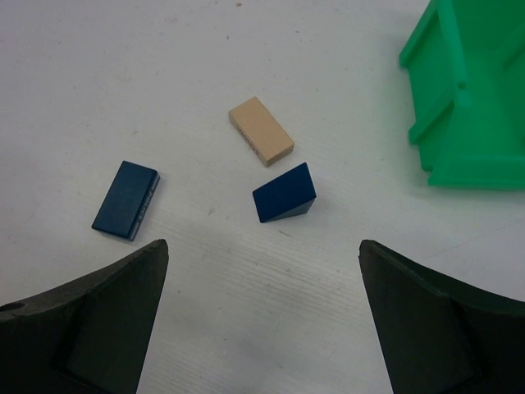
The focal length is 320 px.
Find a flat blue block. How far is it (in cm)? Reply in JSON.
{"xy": [125, 199], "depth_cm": 24.8}
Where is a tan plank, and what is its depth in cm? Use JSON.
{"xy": [261, 130], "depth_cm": 27.4}
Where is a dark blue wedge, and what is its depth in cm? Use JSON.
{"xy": [285, 193], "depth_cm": 24.7}
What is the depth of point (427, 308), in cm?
8.8
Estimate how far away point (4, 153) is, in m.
0.257
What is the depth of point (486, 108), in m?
0.316
